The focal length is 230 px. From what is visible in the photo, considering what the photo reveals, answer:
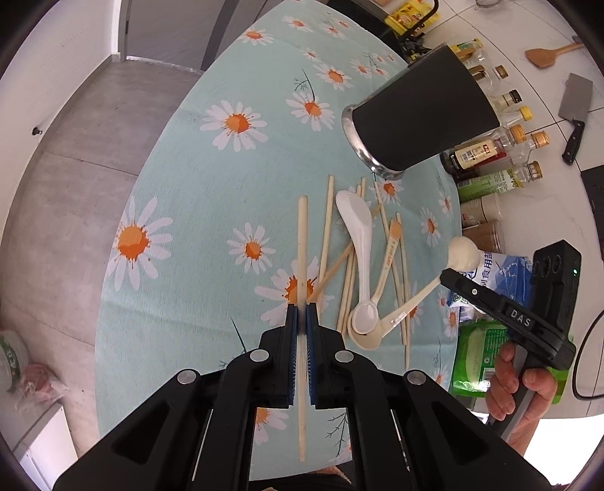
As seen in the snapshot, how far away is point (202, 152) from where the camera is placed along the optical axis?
161mm

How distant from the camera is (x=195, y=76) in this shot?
1.017m

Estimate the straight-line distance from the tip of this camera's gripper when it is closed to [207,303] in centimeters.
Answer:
6.9

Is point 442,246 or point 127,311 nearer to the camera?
point 127,311

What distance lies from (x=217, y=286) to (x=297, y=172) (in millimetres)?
121

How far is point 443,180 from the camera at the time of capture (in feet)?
1.222

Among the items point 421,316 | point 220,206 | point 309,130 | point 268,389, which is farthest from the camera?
point 421,316

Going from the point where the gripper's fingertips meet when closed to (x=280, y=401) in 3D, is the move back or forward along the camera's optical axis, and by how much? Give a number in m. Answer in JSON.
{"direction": "back", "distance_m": 0.065}

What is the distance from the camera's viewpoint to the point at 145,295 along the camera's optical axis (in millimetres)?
128

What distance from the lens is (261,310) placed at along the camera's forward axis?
6.62 inches

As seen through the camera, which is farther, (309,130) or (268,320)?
(309,130)

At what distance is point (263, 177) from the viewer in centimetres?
18.6

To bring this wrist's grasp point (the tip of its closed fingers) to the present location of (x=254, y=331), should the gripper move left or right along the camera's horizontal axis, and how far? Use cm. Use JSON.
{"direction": "left", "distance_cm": 3.6}

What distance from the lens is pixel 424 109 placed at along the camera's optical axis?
0.171 meters

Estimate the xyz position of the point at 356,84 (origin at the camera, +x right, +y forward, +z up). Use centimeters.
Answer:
(8.3, 28.8, 26.3)

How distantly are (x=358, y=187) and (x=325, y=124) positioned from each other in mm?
82

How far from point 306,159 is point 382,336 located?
185mm

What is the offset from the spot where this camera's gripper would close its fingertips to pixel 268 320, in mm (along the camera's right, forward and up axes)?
(-26, 39, -16)

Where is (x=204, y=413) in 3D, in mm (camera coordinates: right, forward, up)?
(-34, 61, -55)

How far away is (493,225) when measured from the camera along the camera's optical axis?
0.306m

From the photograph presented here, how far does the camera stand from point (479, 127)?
0.156 metres

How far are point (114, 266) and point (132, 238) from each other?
0.077 ft

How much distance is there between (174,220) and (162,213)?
11 mm

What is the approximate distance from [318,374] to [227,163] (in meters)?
0.164

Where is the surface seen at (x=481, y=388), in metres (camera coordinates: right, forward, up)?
(0.304, 0.260, -0.233)

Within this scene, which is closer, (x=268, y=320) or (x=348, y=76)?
(x=268, y=320)

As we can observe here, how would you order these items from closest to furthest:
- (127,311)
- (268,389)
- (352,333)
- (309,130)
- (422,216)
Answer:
1. (268,389)
2. (127,311)
3. (352,333)
4. (309,130)
5. (422,216)
